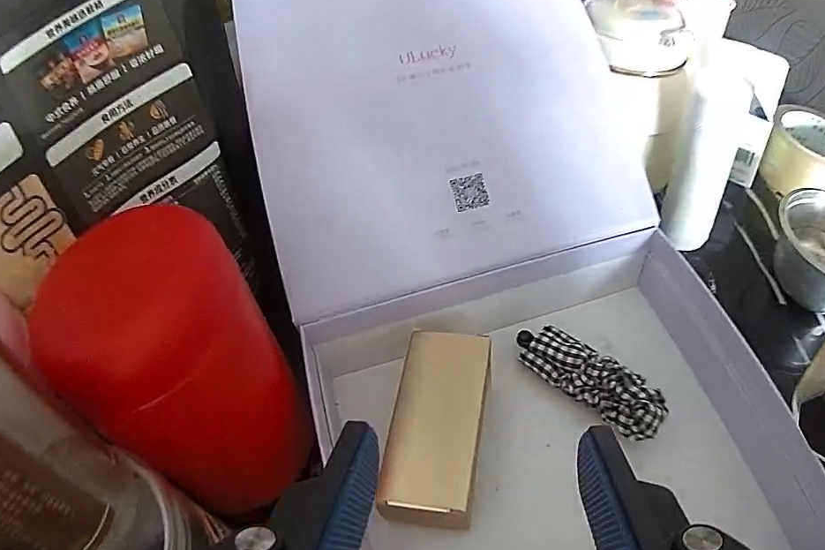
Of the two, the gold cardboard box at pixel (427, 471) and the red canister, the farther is the gold cardboard box.
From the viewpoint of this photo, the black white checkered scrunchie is twenty-eight centimetres away.
